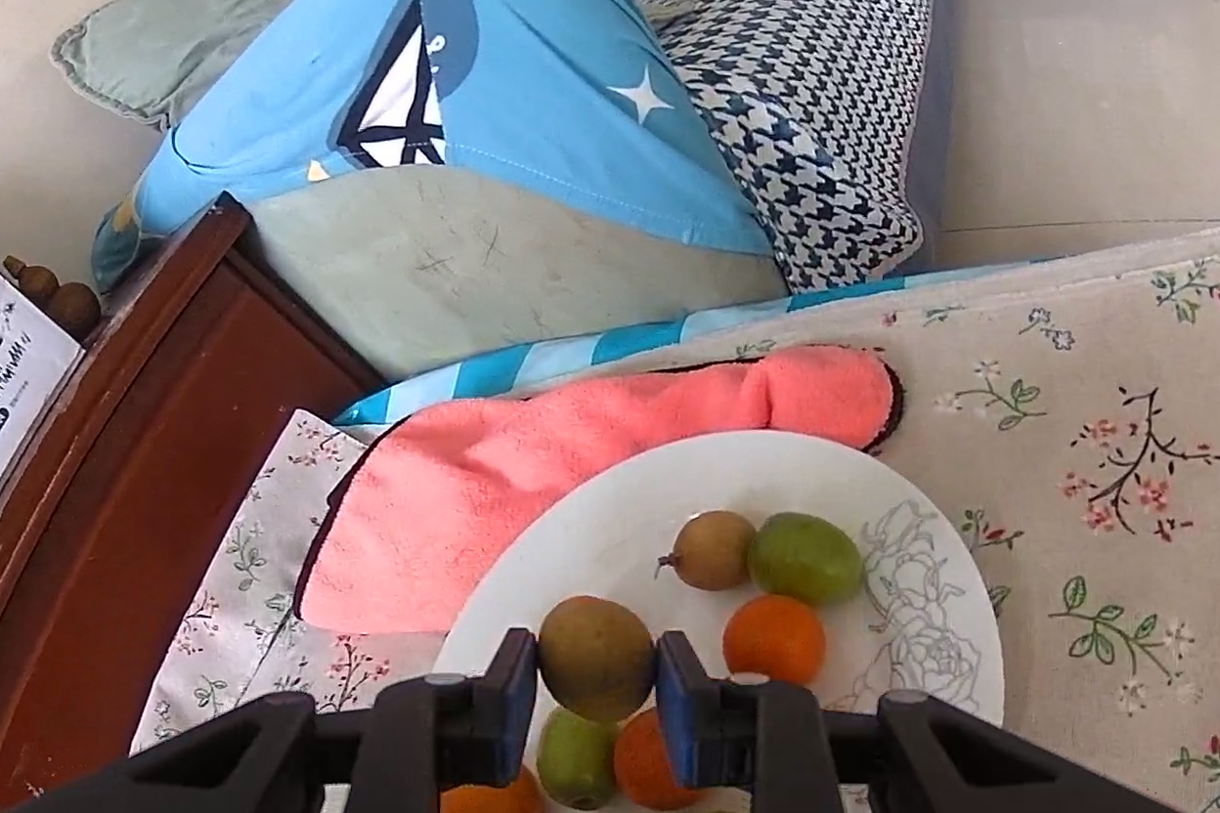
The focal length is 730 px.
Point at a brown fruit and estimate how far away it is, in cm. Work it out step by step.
Location: (592, 646)
Edges: (595, 597), (595, 722)
Apparent size = 722 - 597 = 125 px
Actual size ≈ 2.5 cm
Distance from the camera = focal length · actual size / apparent size = 730 · 2.5 / 125 = 14.6 cm
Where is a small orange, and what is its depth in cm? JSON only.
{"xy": [772, 637], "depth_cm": 19.3}
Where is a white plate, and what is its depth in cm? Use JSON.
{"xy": [924, 628], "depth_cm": 18.6}
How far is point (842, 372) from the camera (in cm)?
24.8
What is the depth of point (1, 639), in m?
0.314
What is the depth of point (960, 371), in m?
0.240
